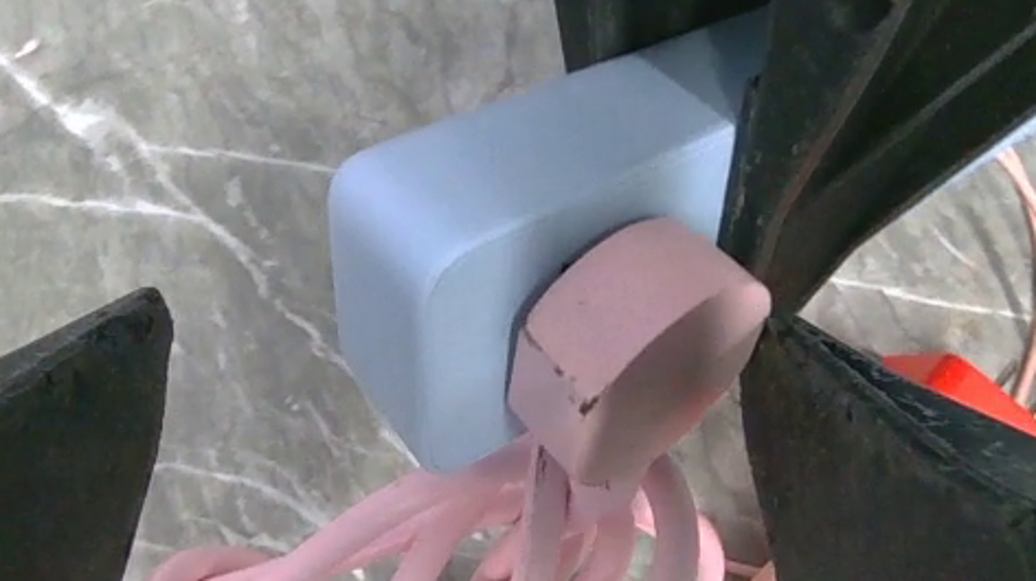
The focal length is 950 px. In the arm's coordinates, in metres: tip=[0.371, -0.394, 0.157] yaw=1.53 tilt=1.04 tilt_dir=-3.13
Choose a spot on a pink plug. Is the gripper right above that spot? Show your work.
Pink plug: pixel (631, 354)
Where the gripper would land: (454, 316)
Offset right in the picture ≈ 0.025 m
Offset up in the picture ≈ -0.006 m
Picture right, in the arm's axes = (cos(yaw), sin(yaw)) = (cos(1.53), sin(1.53)) = (0.041, 0.999)
Picture up, in the arm's axes = (-sin(yaw), cos(yaw)) = (-0.999, 0.041)
Move = offset right * picture right + offset up * picture up = 0.025 * (0.041, 0.999) + (-0.006) * (-0.999, 0.041) = (0.007, 0.025) m
New position = tip + move = (0.371, -0.394) + (0.007, 0.025) = (0.378, -0.369) m
Length of the move = sqrt(0.007^2 + 0.025^2) = 0.026 m
Lined up (within 0.02 m)? 0.026 >= 0.02, so no
